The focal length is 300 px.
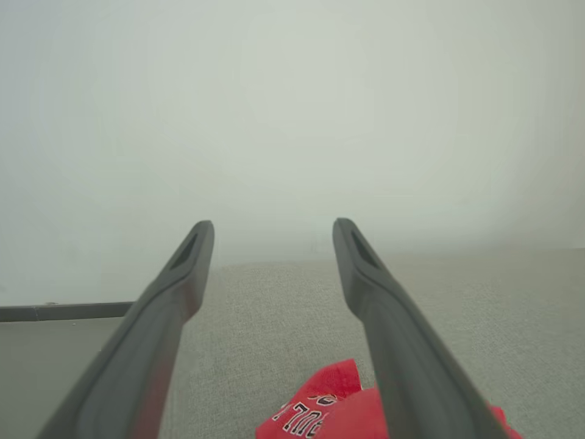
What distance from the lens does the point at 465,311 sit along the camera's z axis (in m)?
0.393

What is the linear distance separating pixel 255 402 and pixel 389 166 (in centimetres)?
57.1

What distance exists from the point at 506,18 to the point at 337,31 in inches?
12.28

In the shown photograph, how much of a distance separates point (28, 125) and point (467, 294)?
0.748 m

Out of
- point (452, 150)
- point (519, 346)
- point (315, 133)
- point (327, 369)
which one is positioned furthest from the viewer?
point (452, 150)

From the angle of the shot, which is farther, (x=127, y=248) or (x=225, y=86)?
(x=127, y=248)

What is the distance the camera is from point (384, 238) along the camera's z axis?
0.800 metres

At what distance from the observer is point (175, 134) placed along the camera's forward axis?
21.96 inches

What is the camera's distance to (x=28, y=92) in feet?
1.522

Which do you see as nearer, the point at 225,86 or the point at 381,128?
the point at 225,86

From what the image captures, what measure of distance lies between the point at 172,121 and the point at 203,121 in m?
0.055

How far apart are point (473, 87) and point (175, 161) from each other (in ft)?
1.970

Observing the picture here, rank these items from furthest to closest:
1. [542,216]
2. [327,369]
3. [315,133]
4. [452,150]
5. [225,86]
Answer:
[542,216] > [452,150] > [315,133] > [225,86] > [327,369]

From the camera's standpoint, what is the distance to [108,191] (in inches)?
22.62

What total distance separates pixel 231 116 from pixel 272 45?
134 millimetres

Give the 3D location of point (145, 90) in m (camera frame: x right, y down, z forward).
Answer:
(-0.251, -0.223, 0.510)

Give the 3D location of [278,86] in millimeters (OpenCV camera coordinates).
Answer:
(-26, -236, 559)

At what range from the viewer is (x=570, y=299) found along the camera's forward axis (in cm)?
44.8

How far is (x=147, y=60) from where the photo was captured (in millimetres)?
490

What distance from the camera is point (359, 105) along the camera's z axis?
609mm

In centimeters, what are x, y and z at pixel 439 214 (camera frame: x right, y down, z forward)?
(36.1, -1.1, 79.2)

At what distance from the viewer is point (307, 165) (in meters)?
0.651

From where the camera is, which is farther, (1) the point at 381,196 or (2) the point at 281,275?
(1) the point at 381,196
